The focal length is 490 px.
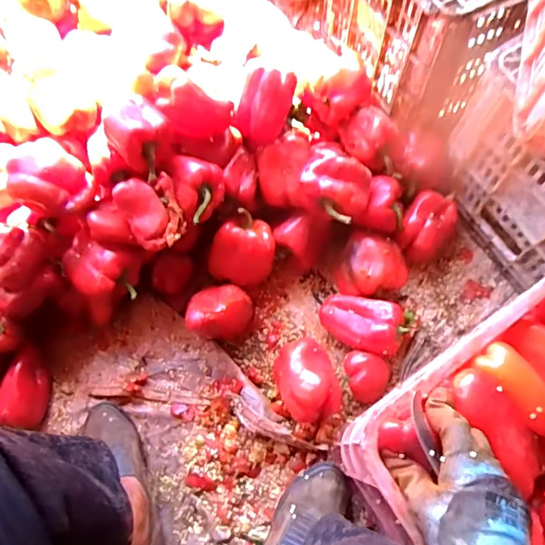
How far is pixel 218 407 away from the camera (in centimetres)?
76.3

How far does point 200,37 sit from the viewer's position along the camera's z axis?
0.806 m

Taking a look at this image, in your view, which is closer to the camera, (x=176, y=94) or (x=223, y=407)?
(x=176, y=94)

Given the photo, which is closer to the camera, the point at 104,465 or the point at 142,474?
the point at 104,465

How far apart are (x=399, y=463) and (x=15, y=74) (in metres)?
0.876

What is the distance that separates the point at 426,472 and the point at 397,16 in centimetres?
66.0

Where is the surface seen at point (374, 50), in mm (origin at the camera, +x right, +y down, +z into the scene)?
(182, -397, 861)

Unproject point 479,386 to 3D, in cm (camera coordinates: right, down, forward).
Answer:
(19.8, 10.9, 48.7)

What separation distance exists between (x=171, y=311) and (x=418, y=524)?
51.8cm

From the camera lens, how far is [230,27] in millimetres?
816

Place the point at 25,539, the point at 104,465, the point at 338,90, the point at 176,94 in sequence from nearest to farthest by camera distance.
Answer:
the point at 25,539
the point at 104,465
the point at 176,94
the point at 338,90

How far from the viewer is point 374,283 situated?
75.2cm

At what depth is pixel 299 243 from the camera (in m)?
0.779

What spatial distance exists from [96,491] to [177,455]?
251 mm

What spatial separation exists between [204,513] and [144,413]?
0.173m

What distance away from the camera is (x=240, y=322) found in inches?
29.54

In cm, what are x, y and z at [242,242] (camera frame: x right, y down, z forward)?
(-4.8, -4.8, 75.5)

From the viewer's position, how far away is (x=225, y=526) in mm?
721

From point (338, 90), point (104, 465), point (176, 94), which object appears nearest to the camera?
point (104, 465)

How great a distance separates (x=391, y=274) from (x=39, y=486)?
54.9cm

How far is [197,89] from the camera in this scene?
690 mm

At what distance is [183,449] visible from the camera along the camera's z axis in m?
0.758

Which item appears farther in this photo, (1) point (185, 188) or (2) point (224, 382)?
(2) point (224, 382)
